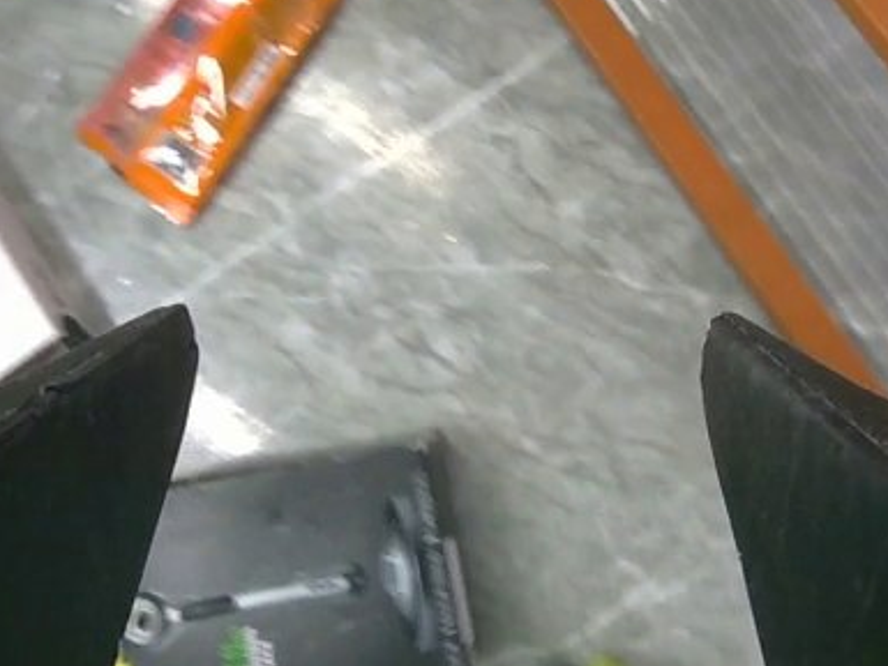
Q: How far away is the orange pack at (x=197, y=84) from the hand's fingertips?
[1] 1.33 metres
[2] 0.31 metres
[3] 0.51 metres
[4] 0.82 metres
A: 2
